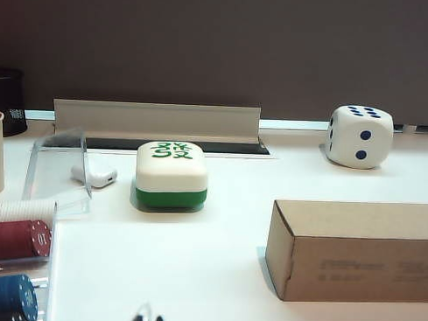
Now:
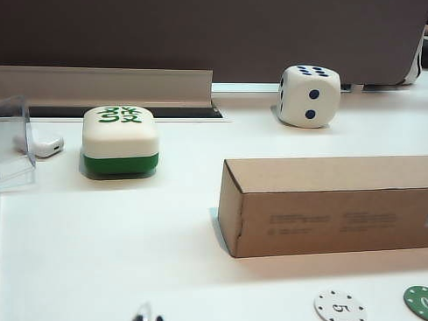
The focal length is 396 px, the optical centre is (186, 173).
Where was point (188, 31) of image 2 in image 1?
[239, 70]
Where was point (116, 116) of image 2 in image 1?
[169, 152]
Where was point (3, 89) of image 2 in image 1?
[64, 121]
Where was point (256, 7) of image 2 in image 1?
[307, 48]
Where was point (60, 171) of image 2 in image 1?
[114, 202]
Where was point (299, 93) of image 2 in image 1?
[350, 133]
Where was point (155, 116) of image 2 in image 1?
[204, 151]
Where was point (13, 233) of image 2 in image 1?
[69, 260]
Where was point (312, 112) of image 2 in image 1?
[363, 153]
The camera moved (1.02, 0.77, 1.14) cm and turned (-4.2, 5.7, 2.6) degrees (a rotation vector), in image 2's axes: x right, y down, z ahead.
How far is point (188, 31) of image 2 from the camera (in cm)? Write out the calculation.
In image 1: (239, 70)
Lens distortion: small
Corrected for the turn = (239, 70) rotated by (4.2, -5.7, -2.6) degrees = (195, 38)
Parallax in x = 195 - 188 = 7 px, too small to triangulate
Estimated depth ≈ 69.6 cm
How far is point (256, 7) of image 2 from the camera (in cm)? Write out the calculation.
In image 1: (307, 48)
Lens distortion: small
Corrected for the turn = (307, 48) rotated by (4.2, -5.7, -2.6) degrees = (261, 14)
Parallax in y = 14 - 7 = 7 px, too small to triangulate
Estimated depth ≈ 69.3 cm
